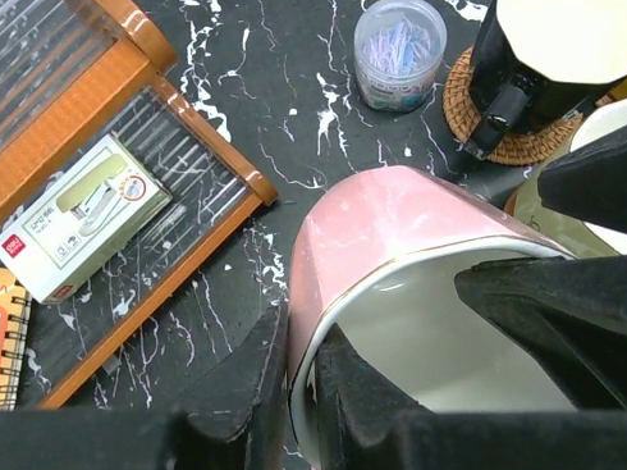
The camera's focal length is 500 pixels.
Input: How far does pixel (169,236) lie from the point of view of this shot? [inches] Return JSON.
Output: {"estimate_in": 14.5}
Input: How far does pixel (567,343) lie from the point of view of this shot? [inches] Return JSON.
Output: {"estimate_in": 4.3}
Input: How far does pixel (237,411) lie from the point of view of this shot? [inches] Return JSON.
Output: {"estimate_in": 2.9}
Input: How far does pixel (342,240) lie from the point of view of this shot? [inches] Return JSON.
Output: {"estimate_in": 5.4}
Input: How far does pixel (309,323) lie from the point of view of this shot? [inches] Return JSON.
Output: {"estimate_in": 4.7}
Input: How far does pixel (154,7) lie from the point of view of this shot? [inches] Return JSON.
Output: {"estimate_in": 16.0}
